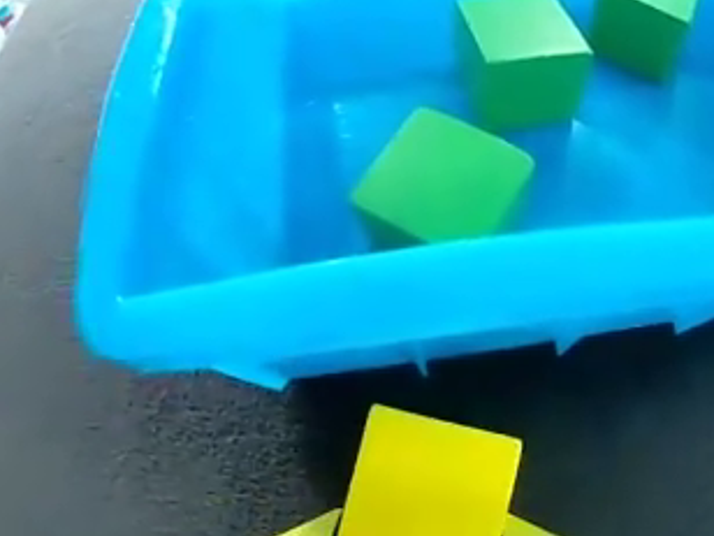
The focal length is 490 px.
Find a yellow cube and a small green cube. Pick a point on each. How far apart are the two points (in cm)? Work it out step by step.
Yellow cube: at (432, 479), depth ≈ 8.8 cm
Small green cube: at (643, 8), depth ≈ 10.7 cm
Gap in the image plane ≈ 13.7 cm
Depth gap = 10.7 - 8.8 = 1.9 cm
Total distance = √(gap in the image plane² + depth gap²) = √(13.7² + 1.9²) = 13.8 cm
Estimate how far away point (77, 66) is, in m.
0.173
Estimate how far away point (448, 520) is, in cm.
8.6
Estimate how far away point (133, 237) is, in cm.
6.0
